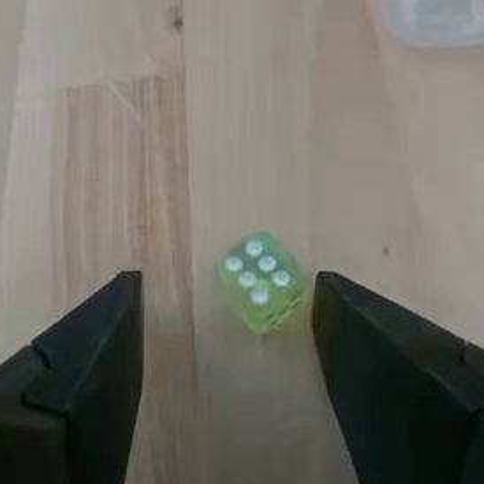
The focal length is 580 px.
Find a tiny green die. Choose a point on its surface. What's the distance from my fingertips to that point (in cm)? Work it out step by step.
Where the fingertips would meet: pixel (239, 297), depth ≈ 10.9 cm
Tiny green die: pixel (263, 282), depth ≈ 11.1 cm
Ahead = object depth - fingertip depth = 11.1 - 10.9 = 0.2 cm
Right of the fingertips ≈ 0.5 cm
Down from the fingertips ≈ -0.2 cm
Straight-line distance = sqrt(ahead^2 + right^2 + down^2) = sqrt(0.2^2 + 0.5^2 + (-0.2)^2) = 0.6 cm
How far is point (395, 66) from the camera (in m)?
0.133
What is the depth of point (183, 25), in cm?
15.0
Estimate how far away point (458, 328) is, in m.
0.106
